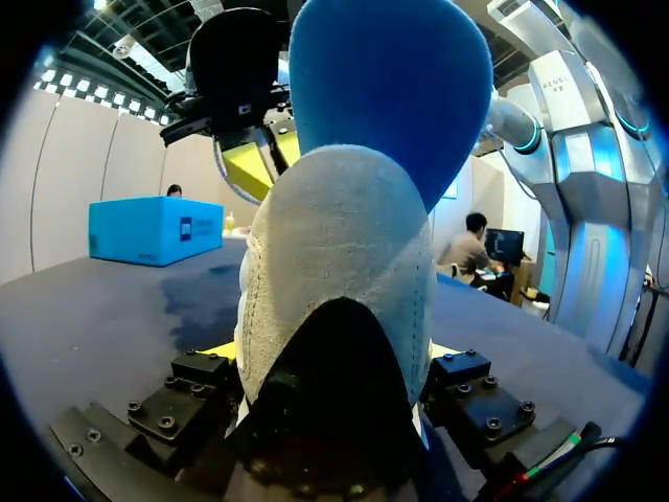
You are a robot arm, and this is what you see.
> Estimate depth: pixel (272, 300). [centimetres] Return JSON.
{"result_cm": 6.9}
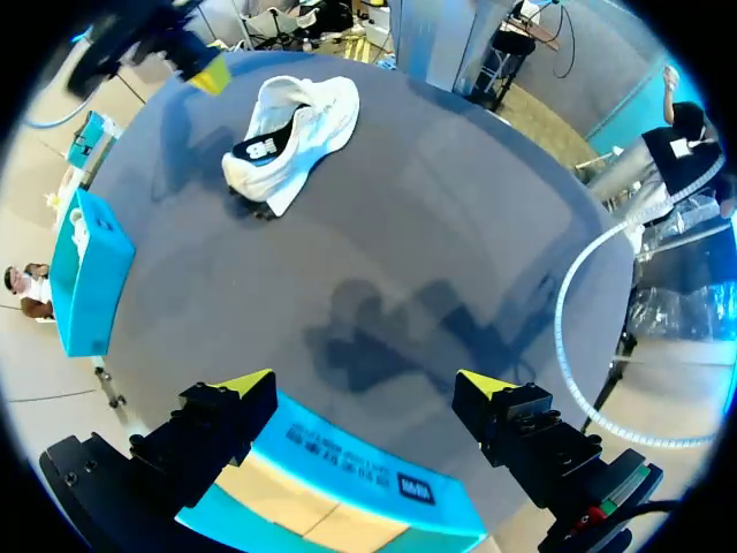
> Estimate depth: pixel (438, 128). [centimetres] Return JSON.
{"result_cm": 36.3}
